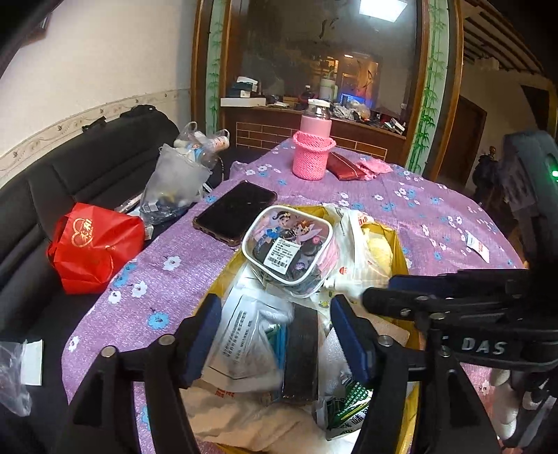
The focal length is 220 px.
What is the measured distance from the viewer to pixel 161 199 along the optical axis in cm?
81.7

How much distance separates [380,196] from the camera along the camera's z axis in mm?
460

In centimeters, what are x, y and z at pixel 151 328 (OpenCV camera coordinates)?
(-12.5, 8.8, 17.8)

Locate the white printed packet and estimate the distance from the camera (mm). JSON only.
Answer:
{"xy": [241, 342], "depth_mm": 145}

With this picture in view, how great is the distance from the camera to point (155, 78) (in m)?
1.012

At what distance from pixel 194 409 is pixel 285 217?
7.38 inches

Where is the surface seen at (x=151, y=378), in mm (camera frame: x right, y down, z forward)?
(-41, 45, 51)

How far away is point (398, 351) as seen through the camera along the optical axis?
64 mm

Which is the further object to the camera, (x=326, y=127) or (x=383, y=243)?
(x=326, y=127)

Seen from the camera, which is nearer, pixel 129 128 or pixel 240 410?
pixel 240 410

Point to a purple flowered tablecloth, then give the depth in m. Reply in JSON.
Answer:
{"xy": [181, 279], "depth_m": 0.225}

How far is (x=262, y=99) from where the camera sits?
120.3cm

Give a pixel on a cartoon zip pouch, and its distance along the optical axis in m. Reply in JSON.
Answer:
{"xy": [288, 246], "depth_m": 0.193}

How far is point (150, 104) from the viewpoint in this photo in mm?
1089

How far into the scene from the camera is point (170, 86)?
1.172 m

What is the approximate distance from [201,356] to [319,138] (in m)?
0.448

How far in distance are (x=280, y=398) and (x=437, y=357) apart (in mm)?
96

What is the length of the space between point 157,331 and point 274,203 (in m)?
0.281

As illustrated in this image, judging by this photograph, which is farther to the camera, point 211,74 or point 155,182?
point 211,74

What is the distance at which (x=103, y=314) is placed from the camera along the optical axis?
0.170 m
